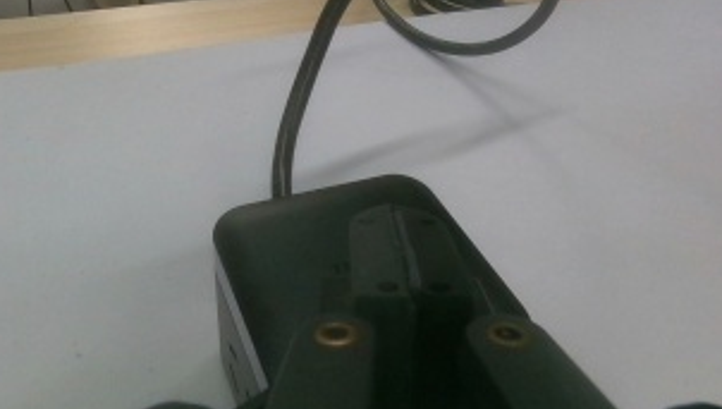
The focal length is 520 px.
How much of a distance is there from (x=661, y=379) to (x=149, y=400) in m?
0.167

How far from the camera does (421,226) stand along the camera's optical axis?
0.102 meters

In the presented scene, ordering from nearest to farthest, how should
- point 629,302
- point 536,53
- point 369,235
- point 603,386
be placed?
point 369,235, point 603,386, point 629,302, point 536,53

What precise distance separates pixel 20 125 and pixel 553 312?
23.2 centimetres

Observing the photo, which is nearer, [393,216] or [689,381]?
[393,216]

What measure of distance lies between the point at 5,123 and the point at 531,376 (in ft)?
0.788

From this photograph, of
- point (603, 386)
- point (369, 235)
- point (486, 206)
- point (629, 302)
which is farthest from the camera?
point (486, 206)

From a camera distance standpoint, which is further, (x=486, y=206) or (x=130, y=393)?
(x=486, y=206)

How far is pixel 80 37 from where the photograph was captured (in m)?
0.311

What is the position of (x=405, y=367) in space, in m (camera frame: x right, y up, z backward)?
(0.007, -0.025, -0.079)

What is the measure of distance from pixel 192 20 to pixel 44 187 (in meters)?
0.188

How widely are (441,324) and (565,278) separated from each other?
0.142 meters

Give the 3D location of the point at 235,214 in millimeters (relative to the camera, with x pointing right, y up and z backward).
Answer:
(-30, -2, -124)

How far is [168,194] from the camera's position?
204 millimetres

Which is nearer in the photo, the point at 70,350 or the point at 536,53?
the point at 70,350

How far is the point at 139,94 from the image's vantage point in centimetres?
24.7

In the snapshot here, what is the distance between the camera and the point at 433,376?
8.2cm

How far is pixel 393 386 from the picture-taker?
7.9cm

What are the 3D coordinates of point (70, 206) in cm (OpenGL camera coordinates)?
(-11.0, -0.1, -19.2)

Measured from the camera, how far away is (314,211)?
0.126 meters

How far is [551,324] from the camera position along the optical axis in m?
0.187

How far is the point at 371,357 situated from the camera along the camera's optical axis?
6.7 centimetres

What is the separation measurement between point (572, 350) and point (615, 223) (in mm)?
77
